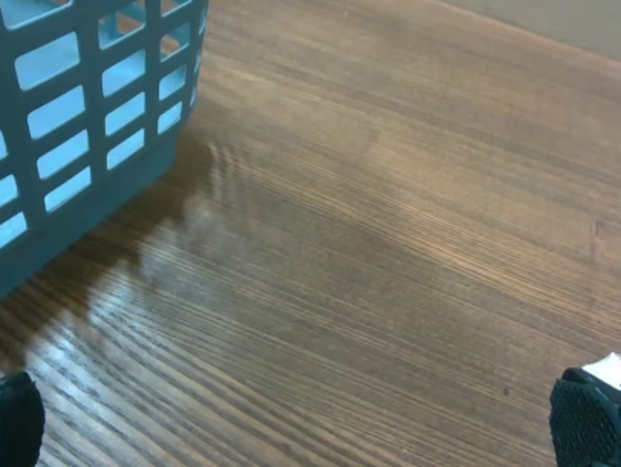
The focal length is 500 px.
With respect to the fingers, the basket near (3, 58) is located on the left.
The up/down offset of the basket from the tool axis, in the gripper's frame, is 2.0 in up.
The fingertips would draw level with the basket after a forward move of 3.5 in.
